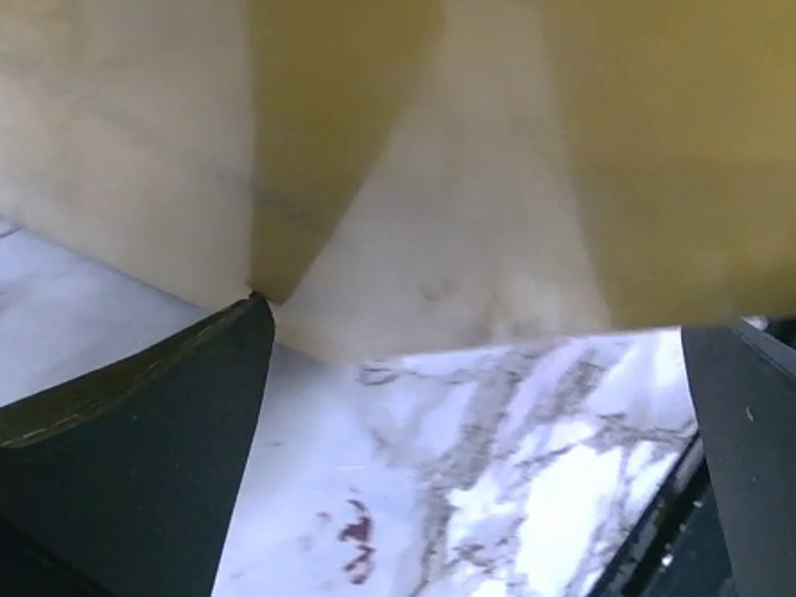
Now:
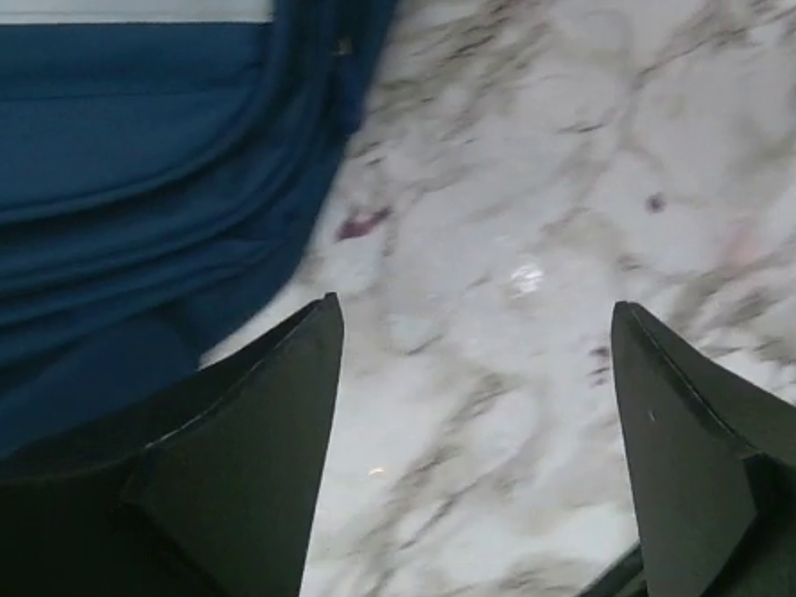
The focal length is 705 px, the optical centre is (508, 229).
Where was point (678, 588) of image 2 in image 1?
on the gripper
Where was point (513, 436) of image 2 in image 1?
out of view
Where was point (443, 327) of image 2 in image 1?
out of view
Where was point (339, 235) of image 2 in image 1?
out of view
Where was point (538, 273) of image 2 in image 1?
hidden
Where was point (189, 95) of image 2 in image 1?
out of view
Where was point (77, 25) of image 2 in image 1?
out of view
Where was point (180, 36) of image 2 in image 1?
out of view
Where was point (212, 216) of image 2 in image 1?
out of view
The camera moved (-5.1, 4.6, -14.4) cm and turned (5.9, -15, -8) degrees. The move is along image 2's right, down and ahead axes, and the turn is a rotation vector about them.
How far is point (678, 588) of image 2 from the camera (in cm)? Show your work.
In image 1: it moves with the camera, so can't triangulate
Estimated depth ≈ 9.3 cm
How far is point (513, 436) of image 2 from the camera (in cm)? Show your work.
In image 1: out of view, so can't triangulate
Estimated depth ≈ 32.9 cm
